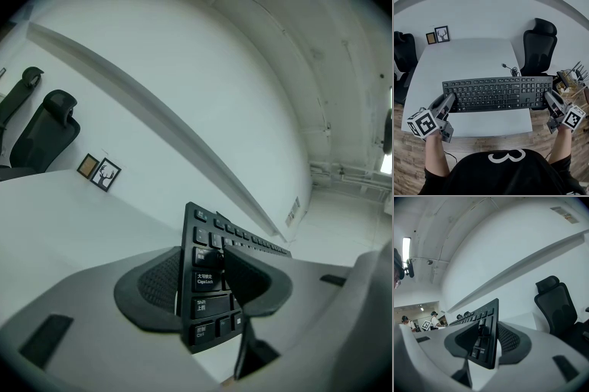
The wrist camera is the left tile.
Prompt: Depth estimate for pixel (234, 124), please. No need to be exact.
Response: It's roughly 81 centimeters from the lens.

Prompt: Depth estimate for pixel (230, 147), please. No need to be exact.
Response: It's roughly 86 centimeters from the lens.

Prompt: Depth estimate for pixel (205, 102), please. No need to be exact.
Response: It's roughly 68 centimeters from the lens.

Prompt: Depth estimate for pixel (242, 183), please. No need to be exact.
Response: It's roughly 99 centimeters from the lens.

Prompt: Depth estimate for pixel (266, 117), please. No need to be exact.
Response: It's roughly 94 centimeters from the lens.

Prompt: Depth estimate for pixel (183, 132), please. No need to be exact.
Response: It's roughly 81 centimeters from the lens.

